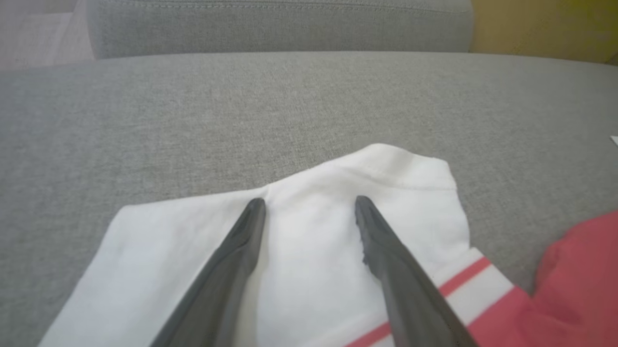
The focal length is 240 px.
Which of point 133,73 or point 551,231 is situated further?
point 133,73

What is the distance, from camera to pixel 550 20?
0.333 m

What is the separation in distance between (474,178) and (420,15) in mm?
318

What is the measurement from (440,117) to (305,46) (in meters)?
0.224

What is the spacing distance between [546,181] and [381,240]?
0.114 m

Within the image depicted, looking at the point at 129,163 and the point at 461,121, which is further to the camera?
the point at 461,121

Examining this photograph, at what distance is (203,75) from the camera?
135mm

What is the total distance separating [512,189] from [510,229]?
0.96 inches

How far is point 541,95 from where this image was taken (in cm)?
16.6

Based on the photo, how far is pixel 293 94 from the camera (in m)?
0.135

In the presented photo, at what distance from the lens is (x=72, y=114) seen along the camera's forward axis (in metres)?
0.109

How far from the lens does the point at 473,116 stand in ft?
0.466

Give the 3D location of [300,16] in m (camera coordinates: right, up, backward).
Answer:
(-0.011, 0.200, -0.275)

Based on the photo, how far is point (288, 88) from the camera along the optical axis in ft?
0.452

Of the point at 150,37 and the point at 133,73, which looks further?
the point at 150,37

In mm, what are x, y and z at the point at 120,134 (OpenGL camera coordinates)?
(-87, 23, -106)

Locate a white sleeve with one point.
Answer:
(410, 179)

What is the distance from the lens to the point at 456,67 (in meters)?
0.170
